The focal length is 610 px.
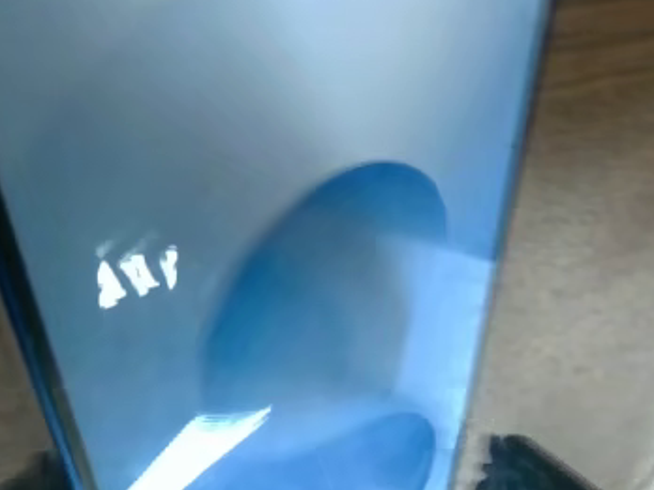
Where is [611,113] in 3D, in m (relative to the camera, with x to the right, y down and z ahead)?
(0.053, -0.024, 0.114)

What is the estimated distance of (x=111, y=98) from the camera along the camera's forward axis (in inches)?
2.36

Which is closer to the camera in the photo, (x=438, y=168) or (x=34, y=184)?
(x=34, y=184)

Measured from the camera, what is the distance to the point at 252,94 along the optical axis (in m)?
0.067

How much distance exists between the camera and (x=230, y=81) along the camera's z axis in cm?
6.5

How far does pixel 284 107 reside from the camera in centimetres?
7.0

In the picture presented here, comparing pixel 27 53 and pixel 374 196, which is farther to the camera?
pixel 374 196

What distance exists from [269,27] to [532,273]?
0.085 m

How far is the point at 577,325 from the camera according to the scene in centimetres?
14.6

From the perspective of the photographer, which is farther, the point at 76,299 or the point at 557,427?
the point at 557,427

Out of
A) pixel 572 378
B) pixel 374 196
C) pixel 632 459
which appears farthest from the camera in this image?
pixel 632 459

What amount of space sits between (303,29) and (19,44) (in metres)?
0.028

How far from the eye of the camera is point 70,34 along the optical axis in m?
0.056

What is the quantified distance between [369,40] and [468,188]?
0.102ft

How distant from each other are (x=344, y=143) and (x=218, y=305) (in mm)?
26

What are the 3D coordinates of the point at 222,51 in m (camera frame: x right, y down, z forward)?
(-0.011, -0.020, 0.063)

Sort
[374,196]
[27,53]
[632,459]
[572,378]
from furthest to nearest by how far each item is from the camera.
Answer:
[632,459] > [572,378] > [374,196] > [27,53]

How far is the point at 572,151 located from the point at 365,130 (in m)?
0.055

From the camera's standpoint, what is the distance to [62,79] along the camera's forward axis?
5.7 centimetres

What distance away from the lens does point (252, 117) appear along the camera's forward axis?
68 mm

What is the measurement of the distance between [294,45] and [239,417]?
0.175 feet

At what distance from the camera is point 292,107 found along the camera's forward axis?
0.230 feet

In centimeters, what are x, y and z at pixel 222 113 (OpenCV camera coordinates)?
(-1.1, -1.4, 6.6)
